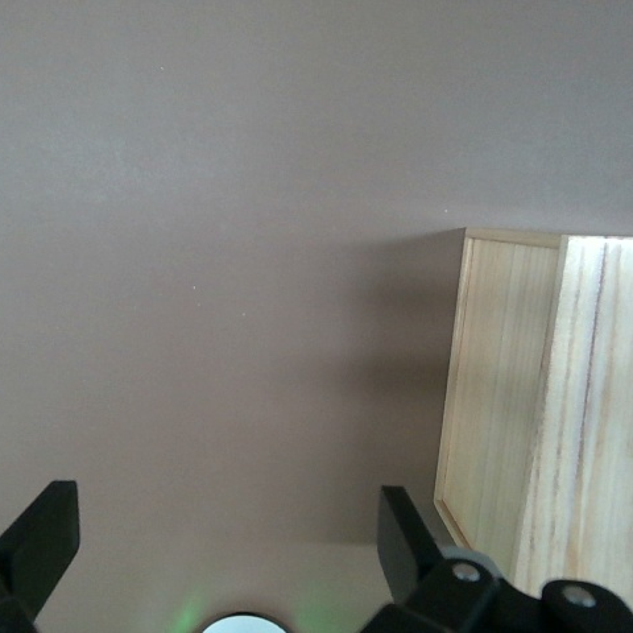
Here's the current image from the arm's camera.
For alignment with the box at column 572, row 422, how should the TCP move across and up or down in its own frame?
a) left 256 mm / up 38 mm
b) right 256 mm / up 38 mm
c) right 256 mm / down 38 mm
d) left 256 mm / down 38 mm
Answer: c
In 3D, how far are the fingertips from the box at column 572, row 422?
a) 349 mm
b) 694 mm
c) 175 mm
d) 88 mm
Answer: a
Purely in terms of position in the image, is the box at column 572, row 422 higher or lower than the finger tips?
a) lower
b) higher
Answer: b
